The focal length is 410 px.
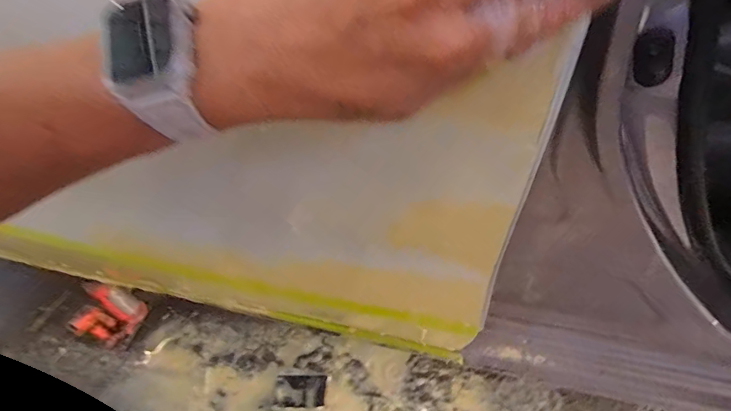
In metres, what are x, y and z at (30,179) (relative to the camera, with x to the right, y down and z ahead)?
(-0.175, -0.014, 0.215)

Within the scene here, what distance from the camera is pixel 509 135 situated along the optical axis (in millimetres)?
266

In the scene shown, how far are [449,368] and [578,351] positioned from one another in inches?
17.55

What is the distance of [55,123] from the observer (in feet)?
0.648

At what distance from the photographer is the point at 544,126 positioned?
254 millimetres

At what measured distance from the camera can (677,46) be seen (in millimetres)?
324

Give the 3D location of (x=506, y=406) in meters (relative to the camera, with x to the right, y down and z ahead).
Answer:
(0.290, 0.415, 0.851)

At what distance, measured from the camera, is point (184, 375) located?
0.952m

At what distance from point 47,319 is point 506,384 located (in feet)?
3.845

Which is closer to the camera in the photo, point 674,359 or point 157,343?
point 674,359

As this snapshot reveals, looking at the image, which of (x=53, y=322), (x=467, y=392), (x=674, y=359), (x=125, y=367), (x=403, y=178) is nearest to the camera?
(x=403, y=178)

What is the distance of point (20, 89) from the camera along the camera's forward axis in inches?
7.58

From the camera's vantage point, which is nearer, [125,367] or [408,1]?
[408,1]

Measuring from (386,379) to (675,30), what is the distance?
2.669ft

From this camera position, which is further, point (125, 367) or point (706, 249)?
point (125, 367)

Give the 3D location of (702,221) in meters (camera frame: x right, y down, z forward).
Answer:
(0.343, 0.016, 0.421)

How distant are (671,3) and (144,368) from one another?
1.129 metres

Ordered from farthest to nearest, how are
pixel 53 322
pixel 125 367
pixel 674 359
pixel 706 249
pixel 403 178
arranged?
1. pixel 53 322
2. pixel 125 367
3. pixel 674 359
4. pixel 706 249
5. pixel 403 178

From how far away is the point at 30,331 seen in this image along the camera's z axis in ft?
3.552

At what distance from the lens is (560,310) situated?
0.498 meters

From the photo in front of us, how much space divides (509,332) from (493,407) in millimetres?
427

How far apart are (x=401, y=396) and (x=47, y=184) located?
814 mm

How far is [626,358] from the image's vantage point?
497 mm
